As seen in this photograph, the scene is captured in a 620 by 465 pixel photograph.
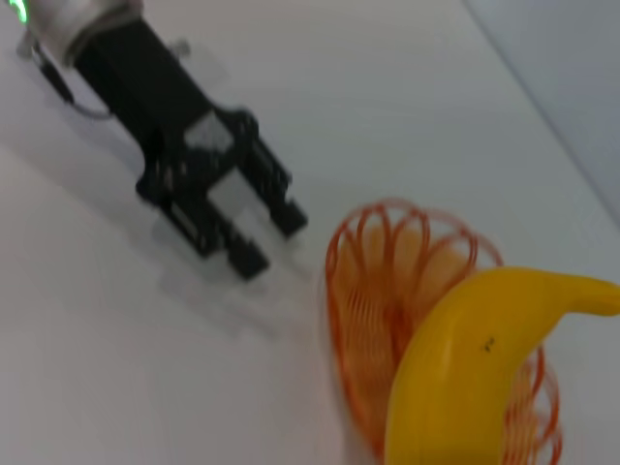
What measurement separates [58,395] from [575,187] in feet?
1.435

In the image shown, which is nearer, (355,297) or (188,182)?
(188,182)

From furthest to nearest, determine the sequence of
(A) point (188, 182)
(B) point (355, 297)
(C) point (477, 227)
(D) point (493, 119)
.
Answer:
(D) point (493, 119)
(C) point (477, 227)
(B) point (355, 297)
(A) point (188, 182)

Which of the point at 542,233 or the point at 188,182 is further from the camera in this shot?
the point at 542,233

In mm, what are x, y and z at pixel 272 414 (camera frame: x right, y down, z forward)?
(-23, 94, 307)

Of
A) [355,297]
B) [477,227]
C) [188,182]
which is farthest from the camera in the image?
[477,227]

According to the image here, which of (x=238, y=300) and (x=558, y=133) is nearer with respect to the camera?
(x=238, y=300)

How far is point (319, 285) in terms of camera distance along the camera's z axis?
36.8 cm

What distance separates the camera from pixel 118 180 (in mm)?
372

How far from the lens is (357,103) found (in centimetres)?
49.8

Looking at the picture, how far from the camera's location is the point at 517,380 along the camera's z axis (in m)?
0.328

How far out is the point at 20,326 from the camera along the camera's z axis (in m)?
0.296

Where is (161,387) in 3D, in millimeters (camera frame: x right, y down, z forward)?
(-78, 78, 299)

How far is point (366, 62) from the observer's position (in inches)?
21.23

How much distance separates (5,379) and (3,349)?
0.052ft

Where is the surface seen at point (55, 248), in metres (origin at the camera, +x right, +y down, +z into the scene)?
(-0.145, 0.008, 0.329)

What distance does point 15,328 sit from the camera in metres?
0.295

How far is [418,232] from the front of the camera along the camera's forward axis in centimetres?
38.1

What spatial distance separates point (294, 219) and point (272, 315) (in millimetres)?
59

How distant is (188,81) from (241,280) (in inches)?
4.65

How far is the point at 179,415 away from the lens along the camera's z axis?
293mm

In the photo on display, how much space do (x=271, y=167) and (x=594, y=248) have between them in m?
0.285

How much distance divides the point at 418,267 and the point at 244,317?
0.386 feet
